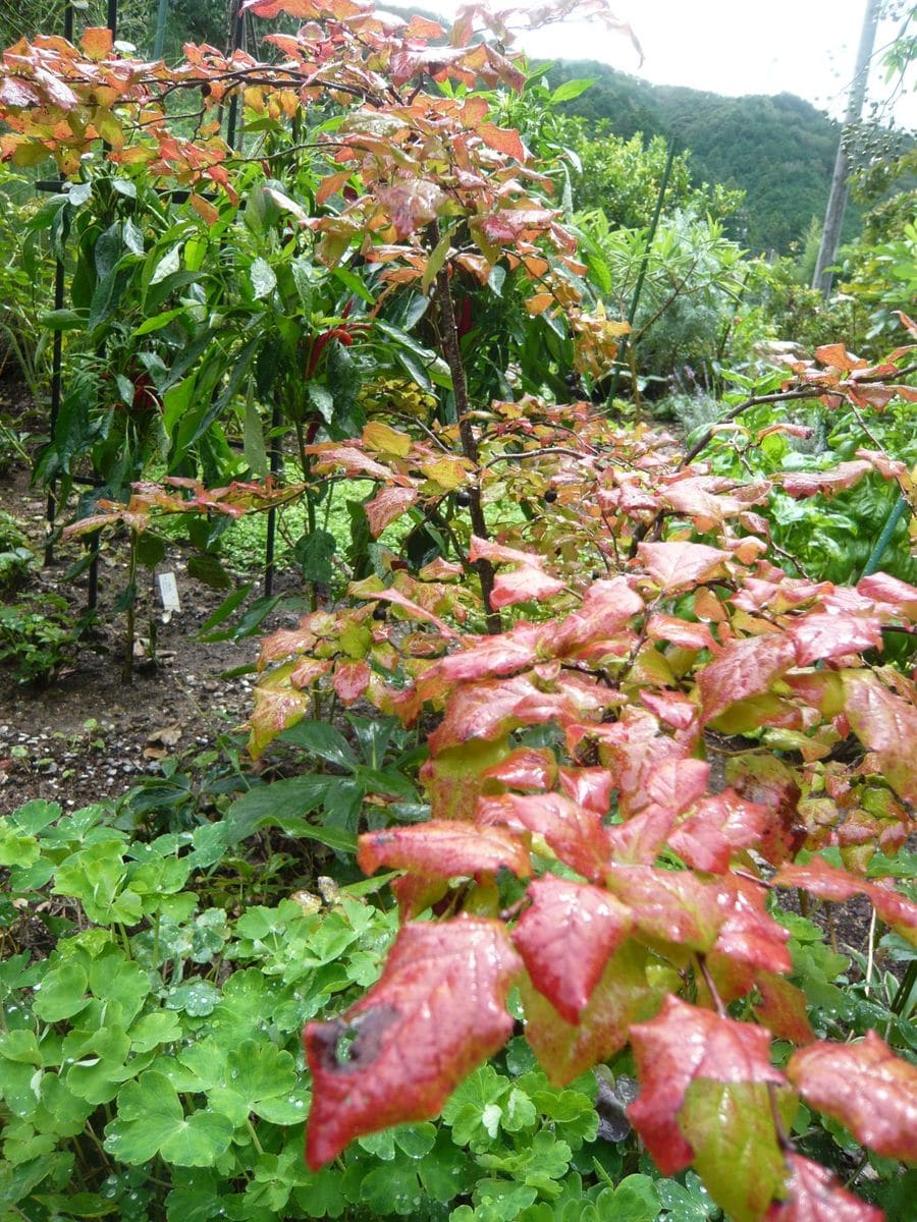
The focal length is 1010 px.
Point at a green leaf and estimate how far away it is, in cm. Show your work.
Location: (164, 1126)
Edge pixels: (117, 1112), (227, 1147)
Size in the image = √((227 - 117)² + (1147 - 1112)²) = 115 px
Real size ≈ 5.0 cm
Distance from the camera = focal length · real size / size in the image = 1010 · 5.0 / 115 = 43.9 cm
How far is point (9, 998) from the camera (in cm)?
51.5
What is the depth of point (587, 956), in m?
0.288
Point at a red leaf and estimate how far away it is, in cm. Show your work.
Location: (411, 1032)
Edge pixels: (306, 1149), (503, 929)
Size in the image = √((503 - 306)² + (1149 - 929)²) = 295 px
Real size ≈ 8.0 cm
Distance from the camera = focal length · real size / size in the image = 1010 · 8.0 / 295 = 27.4 cm
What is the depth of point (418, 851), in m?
0.311
